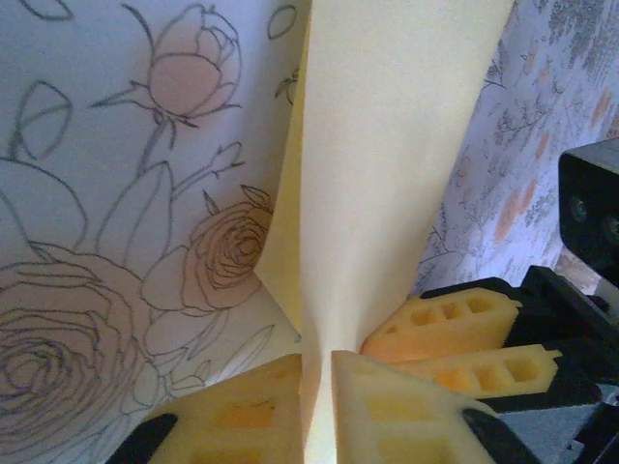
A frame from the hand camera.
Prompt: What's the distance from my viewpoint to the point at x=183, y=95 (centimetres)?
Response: 6.3 cm

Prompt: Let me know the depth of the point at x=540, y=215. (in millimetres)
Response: 337 mm

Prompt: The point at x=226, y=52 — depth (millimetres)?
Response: 66 mm

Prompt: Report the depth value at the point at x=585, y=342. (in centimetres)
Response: 12.7 cm

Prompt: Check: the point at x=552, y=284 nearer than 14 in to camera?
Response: yes

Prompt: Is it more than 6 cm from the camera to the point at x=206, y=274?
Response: yes

